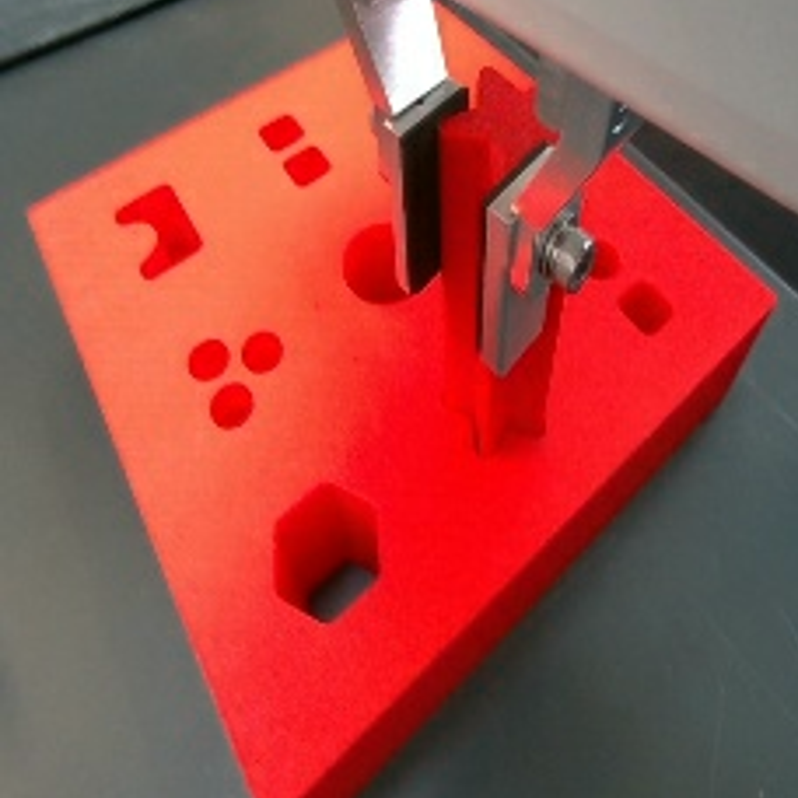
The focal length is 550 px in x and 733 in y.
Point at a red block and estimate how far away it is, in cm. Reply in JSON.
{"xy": [274, 411], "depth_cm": 19.3}
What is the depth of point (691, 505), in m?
0.233
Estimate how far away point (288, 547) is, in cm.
18.5
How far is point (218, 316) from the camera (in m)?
0.212
